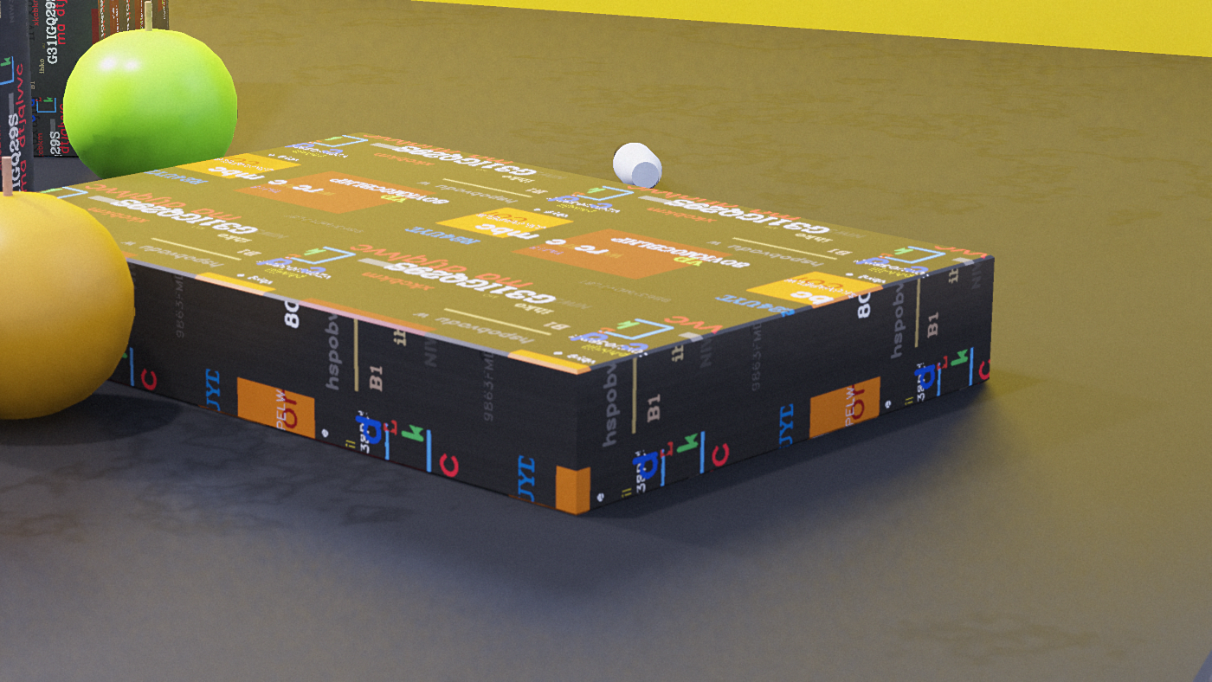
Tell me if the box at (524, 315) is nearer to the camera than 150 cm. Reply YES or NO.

YES

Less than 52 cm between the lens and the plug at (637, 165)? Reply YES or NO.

NO

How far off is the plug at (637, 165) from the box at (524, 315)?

~31.9 cm

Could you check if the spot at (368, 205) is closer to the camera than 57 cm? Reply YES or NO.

NO

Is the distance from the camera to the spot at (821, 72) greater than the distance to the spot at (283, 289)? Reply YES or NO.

YES

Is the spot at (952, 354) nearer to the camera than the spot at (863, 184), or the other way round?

the spot at (952, 354)

